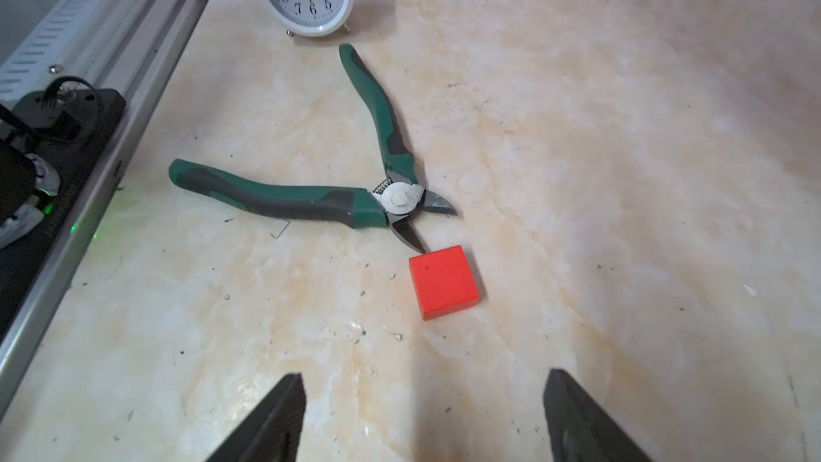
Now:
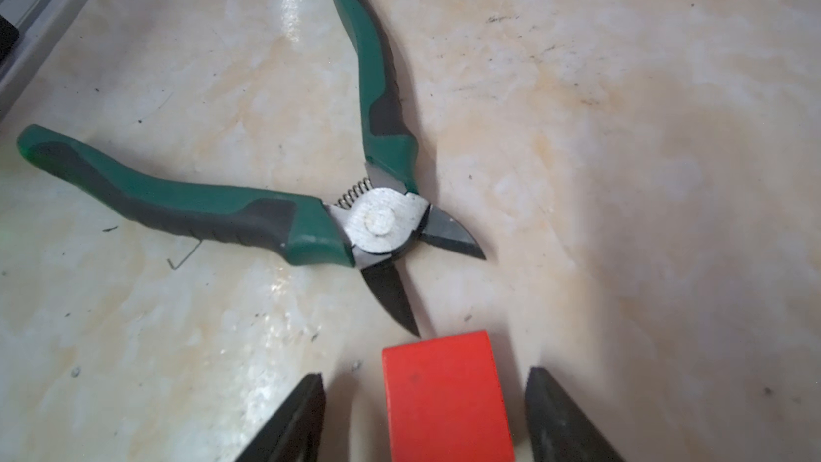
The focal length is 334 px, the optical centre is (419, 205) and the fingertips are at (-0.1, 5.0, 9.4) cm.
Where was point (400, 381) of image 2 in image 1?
[419, 270]
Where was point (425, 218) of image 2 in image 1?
[423, 197]
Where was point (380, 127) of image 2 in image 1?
[394, 150]
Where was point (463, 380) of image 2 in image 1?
[451, 266]
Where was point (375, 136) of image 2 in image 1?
[392, 155]
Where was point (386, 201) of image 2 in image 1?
[401, 189]
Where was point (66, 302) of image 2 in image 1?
[210, 262]
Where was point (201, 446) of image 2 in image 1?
[313, 323]
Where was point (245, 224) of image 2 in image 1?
[325, 205]
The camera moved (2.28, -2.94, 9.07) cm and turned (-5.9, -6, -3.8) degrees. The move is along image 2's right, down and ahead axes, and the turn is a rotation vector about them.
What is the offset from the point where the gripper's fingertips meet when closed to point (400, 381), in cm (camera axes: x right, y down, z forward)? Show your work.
Match in image 1: (419, 270)
Lens distortion: small
With the camera's turn undone = (419, 270) rotated by (5.9, 6, 3.8) degrees = (451, 236)
Disparity in y = 236 - 381 = -145 px
Pixels from centre = 236 - 205 = 31 px
Depth = (focal length × move down - pixels from centre × move ahead) / disparity = (334 × (-2.94) - 31 × 9.07) / (-145) = (-981.96 - 281.17) / (-145) = -1263.13 / (-145) = 8.7 cm
Right of the camera ≈ -0.5 cm
Down from the camera ≈ 4.3 cm
From the fingertips = (right, down, depth) - fingertips = (-0.5, 4.3, 8.7) - (-0.1, 5.0, 9.4) = (-0.4, -0.7, -0.7) cm
Between the fingers? yes
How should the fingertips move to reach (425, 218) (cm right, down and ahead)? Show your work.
Match in image 1: (423, 197)
Lens distortion: small
With the camera's turn undone = (423, 197) rotated by (5.9, 6, 3.8) degrees = (460, 164)
Disparity in y = 164 - 218 = -54 px
Pixels from centre = 164 - 205 = -41 px
Depth = (focal length × move down - pixels from centre × move ahead) / disparity = (334 × (-2.94) - (-41) × 9.07) / (-54) = (-981.96 - (-371.87)) / (-54) = -610.09 / (-54) = 11.3 cm
Right of the camera = (x - centre x) × depth / focal length = (425 - 419) × 11.3 / 334 = 0.2 cm
Down from the camera = (y - centre y) × depth / focal length = (218 - 205) × 11.3 / 334 = 0.4 cm
From the fingertips = (right, down, depth) - fingertips = (0.2, 0.4, 11.3) - (-0.1, 5.0, 9.4) = (0.3, -4.6, 1.9) cm
Between the fingers? no
